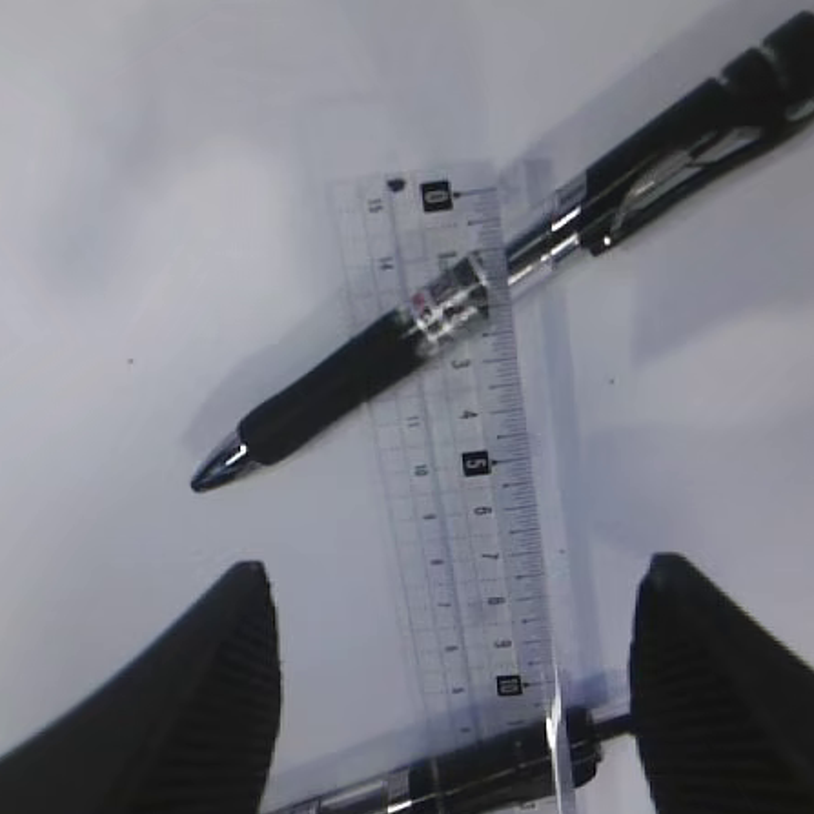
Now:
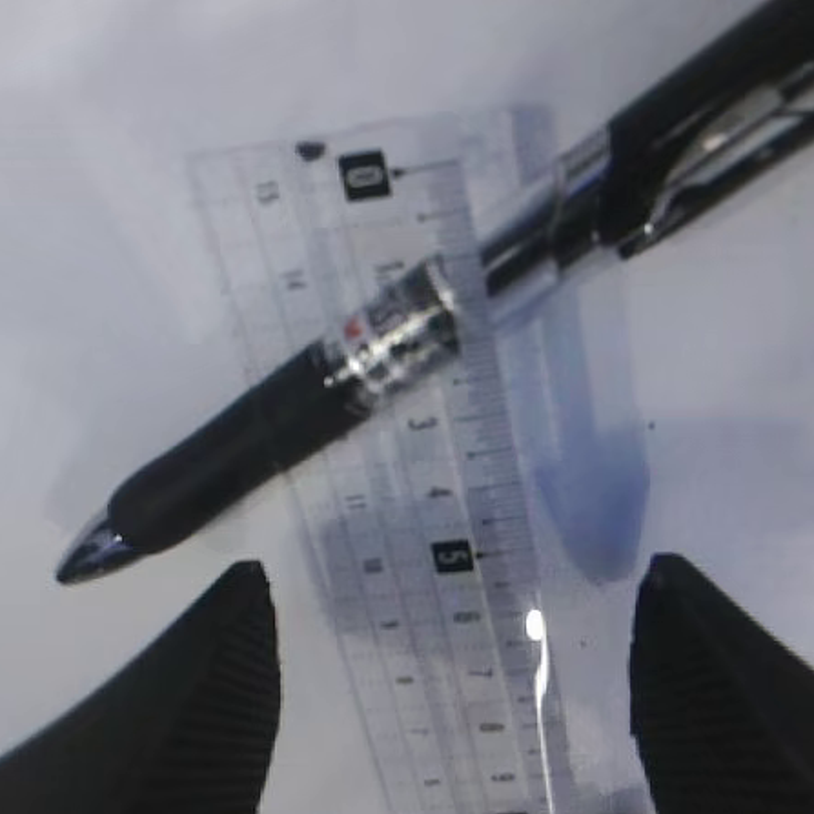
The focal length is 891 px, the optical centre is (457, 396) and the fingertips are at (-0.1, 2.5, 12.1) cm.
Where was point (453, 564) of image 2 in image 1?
[476, 469]
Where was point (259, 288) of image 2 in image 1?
[363, 268]
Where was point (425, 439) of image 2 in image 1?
[462, 375]
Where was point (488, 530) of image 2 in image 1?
[501, 443]
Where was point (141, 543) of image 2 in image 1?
[260, 457]
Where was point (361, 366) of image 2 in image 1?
[424, 323]
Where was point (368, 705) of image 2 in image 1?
[409, 583]
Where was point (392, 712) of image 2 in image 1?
[426, 589]
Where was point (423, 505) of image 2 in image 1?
[458, 424]
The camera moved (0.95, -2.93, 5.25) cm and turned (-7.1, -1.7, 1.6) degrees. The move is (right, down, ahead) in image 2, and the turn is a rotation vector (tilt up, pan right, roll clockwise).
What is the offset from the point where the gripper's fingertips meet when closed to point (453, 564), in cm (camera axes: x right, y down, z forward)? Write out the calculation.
Match in image 1: (476, 469)
Lens distortion: small
Corrected for the turn = (476, 469) rotated by (7.1, 1.7, -1.6) degrees = (503, 358)
Parallax in y = 358 - 564 = -206 px
Pixels from centre = 358 - 396 = -38 px
Depth = (focal length * move down - pixels from centre * move ahead) / parallax = (891 * (-2.93) - (-38) * 5.25) / (-206) = (-2610.63 - (-199.5)) / (-206) = -2411.13 / (-206) = 11.7 cm
Right of the camera = (x - centre x) * depth / focal length = (453 - 457) * 11.7 / 891 = -0.1 cm
Down from the camera = (y - centre y) * depth / focal length = (564 - 396) * 11.7 / 891 = 2.2 cm
From the fingertips = (right, down, depth) - fingertips = (-0.1, 2.2, 11.7) - (-0.1, 2.5, 12.1) = (0.0, -0.3, -0.4) cm
Between the fingers? yes
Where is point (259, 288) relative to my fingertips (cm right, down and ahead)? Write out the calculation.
Match in image 1: (363, 268)
Lens distortion: small
Corrected for the turn = (363, 268) rotated by (7.1, 1.7, -1.6) degrees = (382, 156)
Parallax in y = 156 - 288 = -132 px
Pixels from centre = 156 - 396 = -240 px
Depth = (focal length * move down - pixels from centre * move ahead) / parallax = (891 * (-2.93) - (-240) * 5.25) / (-132) = (-2610.63 - (-1260)) / (-132) = -1350.63 / (-132) = 10.2 cm
Right of the camera = (x - centre x) * depth / focal length = (259 - 457) * 10.2 / 891 = -2.3 cm
Down from the camera = (y - centre y) * depth / focal length = (288 - 396) * 10.2 / 891 = -1.2 cm
From the fingertips = (right, down, depth) - fingertips = (-2.3, -1.2, 10.2) - (-0.1, 2.5, 12.1) = (-2.2, -3.7, -1.9) cm
Between the fingers? no
